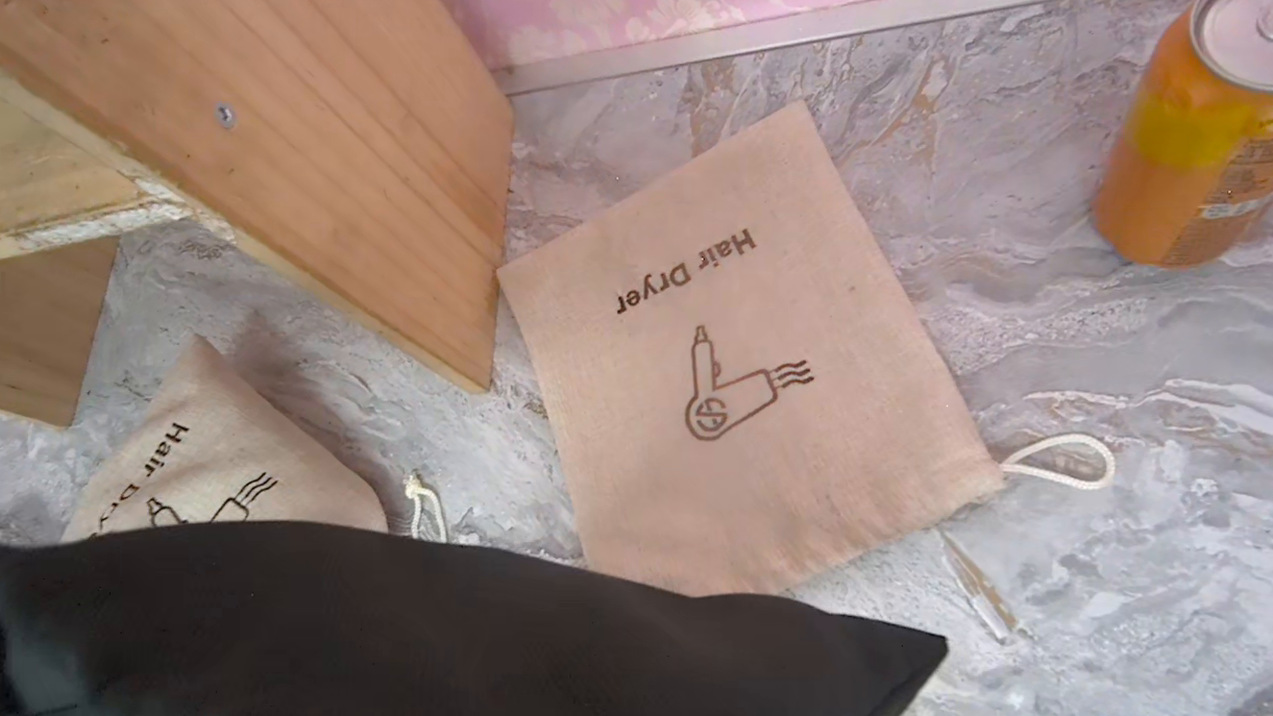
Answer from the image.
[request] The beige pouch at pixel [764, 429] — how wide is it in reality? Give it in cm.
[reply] 20.6
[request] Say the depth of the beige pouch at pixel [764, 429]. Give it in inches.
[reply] 14.9
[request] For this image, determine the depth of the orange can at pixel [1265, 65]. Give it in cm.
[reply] 23.9
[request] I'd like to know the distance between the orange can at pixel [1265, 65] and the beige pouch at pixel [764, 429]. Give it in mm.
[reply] 232
